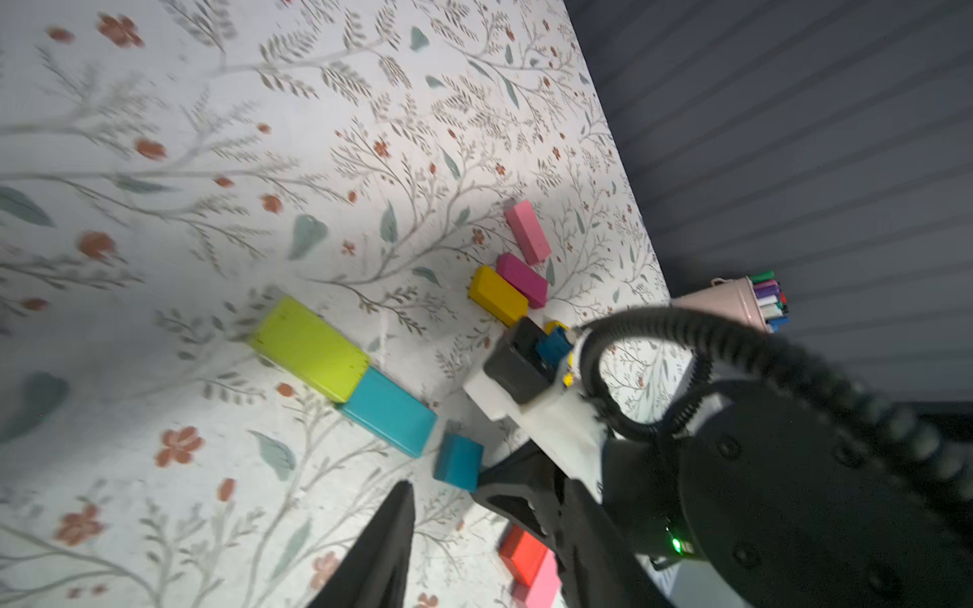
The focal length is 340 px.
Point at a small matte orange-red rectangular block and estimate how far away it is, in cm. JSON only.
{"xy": [522, 549], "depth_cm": 26.1}
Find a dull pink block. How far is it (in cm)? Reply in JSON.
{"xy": [522, 218], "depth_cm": 34.8}
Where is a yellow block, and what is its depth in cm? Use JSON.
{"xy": [292, 338], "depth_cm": 18.5}
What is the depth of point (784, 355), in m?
0.069
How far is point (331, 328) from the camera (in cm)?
20.0
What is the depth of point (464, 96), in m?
0.349
